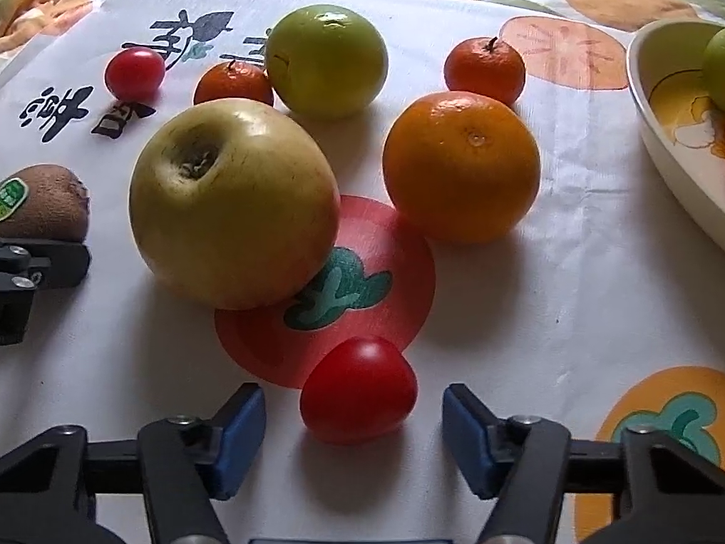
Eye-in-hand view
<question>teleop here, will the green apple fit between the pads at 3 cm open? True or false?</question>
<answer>False.</answer>
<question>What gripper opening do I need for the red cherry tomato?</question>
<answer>About 3.4 cm.</answer>
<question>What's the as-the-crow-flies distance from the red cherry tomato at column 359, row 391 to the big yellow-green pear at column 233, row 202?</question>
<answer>About 6.4 cm.</answer>
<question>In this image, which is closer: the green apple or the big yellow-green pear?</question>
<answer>The big yellow-green pear.</answer>
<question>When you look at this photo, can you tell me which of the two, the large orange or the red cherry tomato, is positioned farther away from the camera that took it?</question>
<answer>The large orange.</answer>
